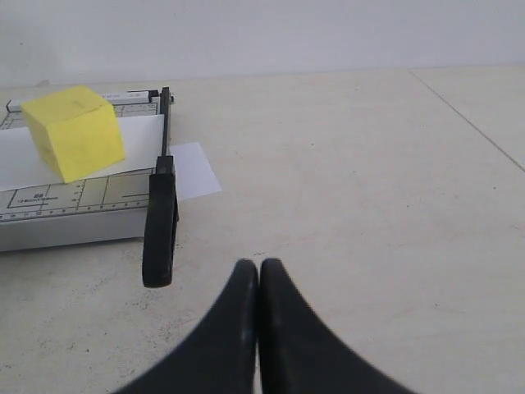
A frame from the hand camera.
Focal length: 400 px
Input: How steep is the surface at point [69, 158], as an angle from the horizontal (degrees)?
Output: 88
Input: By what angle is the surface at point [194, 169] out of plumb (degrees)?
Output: 90
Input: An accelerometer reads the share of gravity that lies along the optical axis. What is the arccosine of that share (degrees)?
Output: 51
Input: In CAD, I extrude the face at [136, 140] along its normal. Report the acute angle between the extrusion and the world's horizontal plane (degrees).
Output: 89
